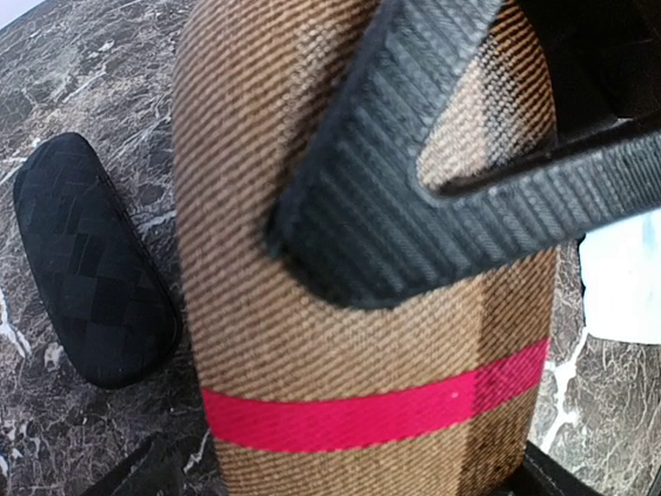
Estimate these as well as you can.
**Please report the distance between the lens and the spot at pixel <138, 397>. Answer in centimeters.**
approximately 17.9 centimeters

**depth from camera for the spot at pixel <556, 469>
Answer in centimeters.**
approximately 6.6 centimeters

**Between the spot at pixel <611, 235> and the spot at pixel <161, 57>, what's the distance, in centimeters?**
approximately 36.6 centimeters

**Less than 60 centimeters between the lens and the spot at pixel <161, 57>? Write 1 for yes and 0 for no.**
1

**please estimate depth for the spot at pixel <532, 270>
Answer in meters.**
approximately 0.053 meters

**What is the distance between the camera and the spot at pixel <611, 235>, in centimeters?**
approximately 24.1 centimeters

